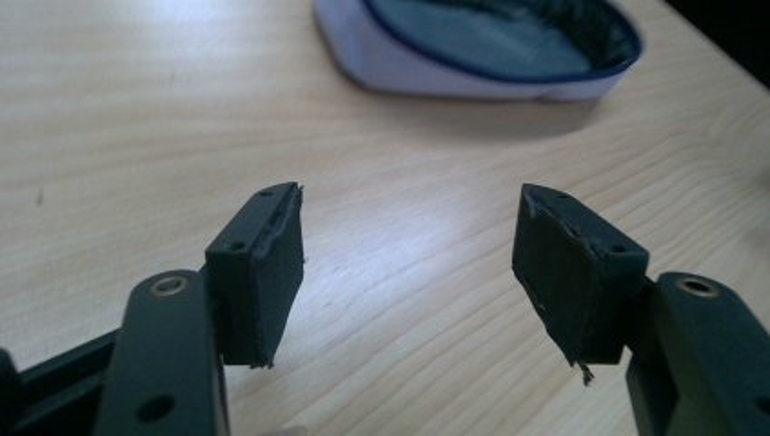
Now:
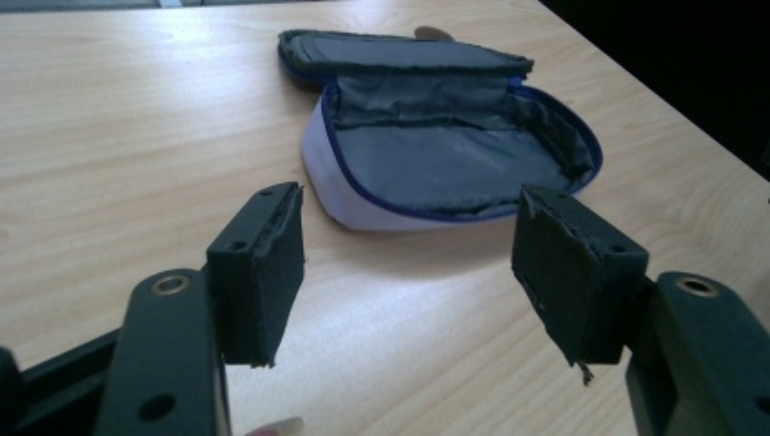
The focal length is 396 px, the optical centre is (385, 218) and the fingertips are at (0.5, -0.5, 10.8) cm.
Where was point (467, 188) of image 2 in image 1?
[493, 65]
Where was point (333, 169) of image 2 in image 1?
[353, 10]
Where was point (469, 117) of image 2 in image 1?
[497, 4]
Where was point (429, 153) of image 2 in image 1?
[454, 32]
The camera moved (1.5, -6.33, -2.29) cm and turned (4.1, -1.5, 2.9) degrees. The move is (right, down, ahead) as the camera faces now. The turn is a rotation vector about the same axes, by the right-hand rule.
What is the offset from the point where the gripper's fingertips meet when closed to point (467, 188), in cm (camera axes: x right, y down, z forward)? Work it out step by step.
Same point in image 1: (493, 65)
Lens distortion: small
Corrected for the turn = (493, 65) rotated by (-4.1, 1.5, -2.9) degrees = (494, 90)
Shift in y = 90 - 188 = -98 px
Pixels from centre = 90 - 218 = -128 px
Depth = (focal length · move down - pixels from centre · move ahead) / shift = (396 · (-6.33) - (-128) · (-2.29)) / (-98) = (-2506.68 - 293.12) / (-98) = -2799.8 / (-98) = 28.6 cm
Right of the camera = (x - centre x) · depth / focal length = (467 - 385) · 28.6 / 396 = 5.9 cm
Down from the camera = (y - centre y) · depth / focal length = (188 - 218) · 28.6 / 396 = -2.2 cm
From the fingertips = (right, down, depth) - fingertips = (5.9, -2.2, 28.6) - (0.5, -0.5, 10.8) = (5.4, -1.7, 17.8) cm
If I closed now, would that point be between the fingertips? no
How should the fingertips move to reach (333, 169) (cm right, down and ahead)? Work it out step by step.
Same point in image 1: (353, 10)
Lens distortion: small
Corrected for the turn = (353, 10) rotated by (-4.1, 1.5, -2.9) degrees = (355, 47)
Shift in y = 47 - 169 = -122 px
Pixels from centre = 47 - 218 = -171 px
Depth = (focal length · move down - pixels from centre · move ahead) / shift = (396 · (-6.33) - (-171) · (-2.29)) / (-122) = (-2506.68 - 391.59) / (-122) = -2898.27 / (-122) = 23.8 cm
Right of the camera = (x - centre x) · depth / focal length = (333 - 385) · 23.8 / 396 = -3.1 cm
Down from the camera = (y - centre y) · depth / focal length = (169 - 218) · 23.8 / 396 = -2.9 cm
From the fingertips = (right, down, depth) - fingertips = (-3.1, -2.9, 23.8) - (0.5, -0.5, 10.8) = (-3.6, -2.4, 13.0) cm
If I closed now, would that point be between the fingertips? no
